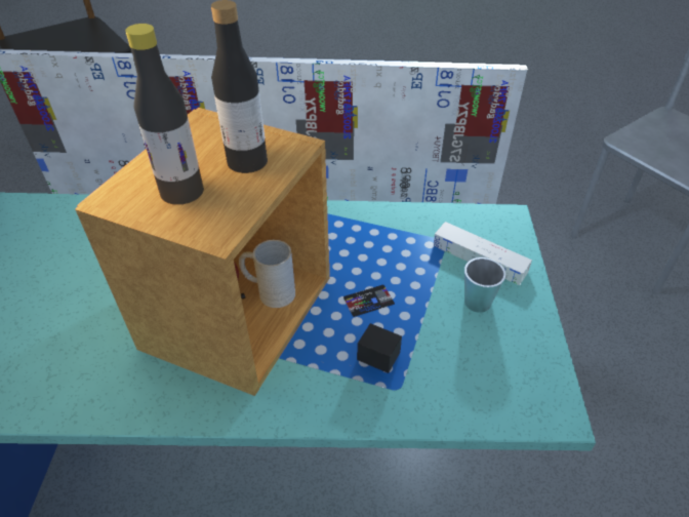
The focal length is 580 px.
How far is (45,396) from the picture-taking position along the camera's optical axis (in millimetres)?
964

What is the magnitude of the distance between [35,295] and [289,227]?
49.7 centimetres

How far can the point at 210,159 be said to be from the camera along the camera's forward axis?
880 mm

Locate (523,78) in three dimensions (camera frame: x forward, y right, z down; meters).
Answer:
(1.374, 0.433, -0.436)

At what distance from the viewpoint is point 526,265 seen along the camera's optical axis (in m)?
1.114

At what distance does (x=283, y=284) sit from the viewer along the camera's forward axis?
40.65 inches

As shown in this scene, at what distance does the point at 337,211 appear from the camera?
50.54 inches

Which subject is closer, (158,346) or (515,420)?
(515,420)

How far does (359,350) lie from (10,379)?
0.578 m

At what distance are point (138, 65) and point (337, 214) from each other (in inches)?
25.59

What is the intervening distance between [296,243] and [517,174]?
1800mm

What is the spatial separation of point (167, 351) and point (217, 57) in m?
0.489

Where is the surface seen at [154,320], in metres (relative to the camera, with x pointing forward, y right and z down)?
(0.924, -0.297, 0.097)

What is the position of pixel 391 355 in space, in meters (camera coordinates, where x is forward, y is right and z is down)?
(0.953, 0.078, 0.160)

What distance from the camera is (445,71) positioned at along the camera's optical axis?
1.372 m

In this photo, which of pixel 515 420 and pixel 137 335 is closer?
pixel 515 420

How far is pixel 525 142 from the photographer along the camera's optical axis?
280.3cm

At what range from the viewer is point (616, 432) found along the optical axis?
170.9 centimetres

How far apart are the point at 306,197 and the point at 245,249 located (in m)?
0.234

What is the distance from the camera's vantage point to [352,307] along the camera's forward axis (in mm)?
1088
